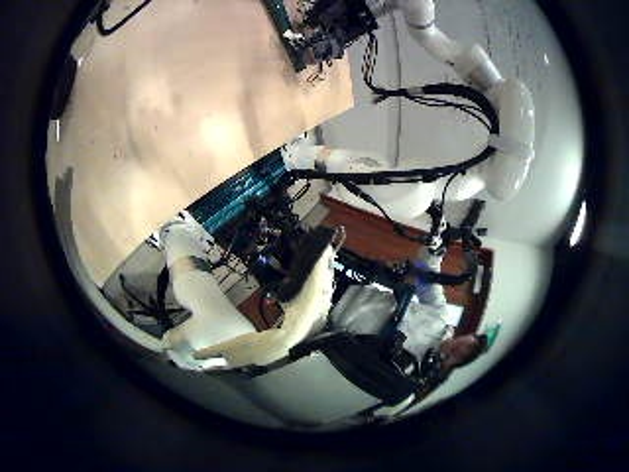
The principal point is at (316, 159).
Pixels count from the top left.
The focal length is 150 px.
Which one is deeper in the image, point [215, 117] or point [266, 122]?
point [266, 122]

